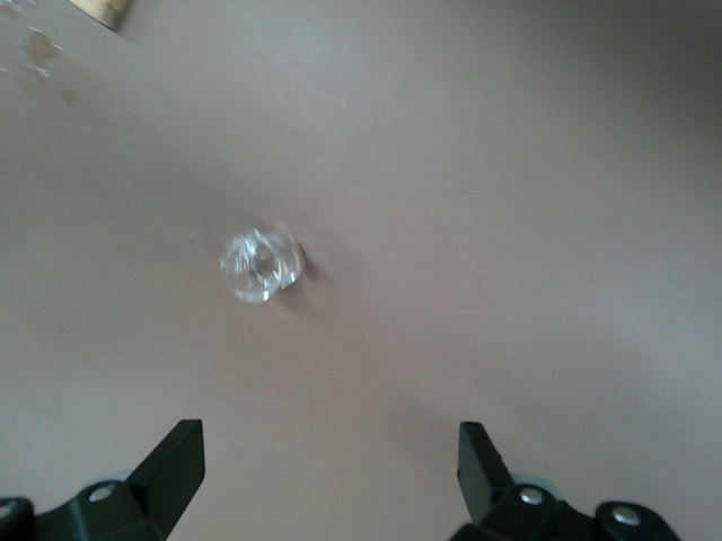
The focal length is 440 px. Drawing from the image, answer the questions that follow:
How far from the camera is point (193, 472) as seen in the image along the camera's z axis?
142 mm

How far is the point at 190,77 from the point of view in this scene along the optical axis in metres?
0.38

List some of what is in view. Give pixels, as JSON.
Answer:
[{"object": "clear glass", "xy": [261, 263]}]

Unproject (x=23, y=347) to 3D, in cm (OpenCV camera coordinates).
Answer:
(-36.2, 8.0, 45.9)

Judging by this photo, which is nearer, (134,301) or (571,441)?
(571,441)

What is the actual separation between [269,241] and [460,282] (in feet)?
0.55

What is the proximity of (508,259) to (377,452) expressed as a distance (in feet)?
0.67

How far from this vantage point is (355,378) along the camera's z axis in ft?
1.26

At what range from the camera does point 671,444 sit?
336 millimetres

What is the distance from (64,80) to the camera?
16.00 inches

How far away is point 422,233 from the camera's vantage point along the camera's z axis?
1.166 feet

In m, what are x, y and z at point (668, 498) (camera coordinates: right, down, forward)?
(0.240, 0.179, 0.342)

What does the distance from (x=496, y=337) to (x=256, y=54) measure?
0.31 meters

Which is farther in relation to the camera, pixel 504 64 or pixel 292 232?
pixel 292 232

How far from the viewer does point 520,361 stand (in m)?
0.35

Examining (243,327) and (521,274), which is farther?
(243,327)

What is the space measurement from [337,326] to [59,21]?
14.96 inches

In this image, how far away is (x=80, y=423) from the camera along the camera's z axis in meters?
0.46
